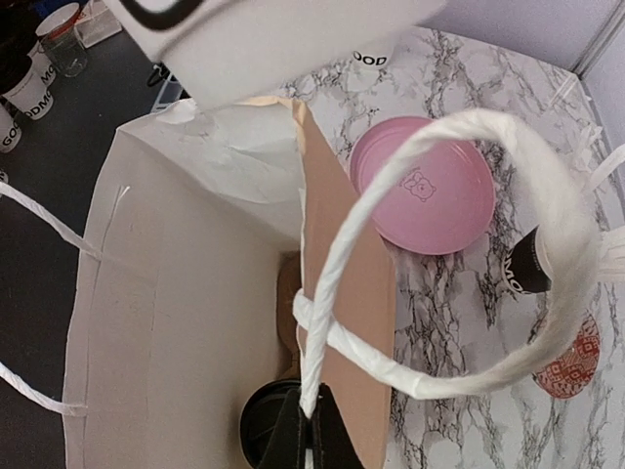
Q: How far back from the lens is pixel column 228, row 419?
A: Maybe 22.8 cm.
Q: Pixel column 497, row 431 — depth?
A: I'd say 31.4 cm.
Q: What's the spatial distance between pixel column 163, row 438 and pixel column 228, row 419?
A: About 7.1 cm.
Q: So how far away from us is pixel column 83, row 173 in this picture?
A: I'd estimate 44.2 cm.
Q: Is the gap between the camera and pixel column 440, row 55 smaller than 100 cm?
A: Yes
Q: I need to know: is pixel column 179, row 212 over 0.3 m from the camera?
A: No
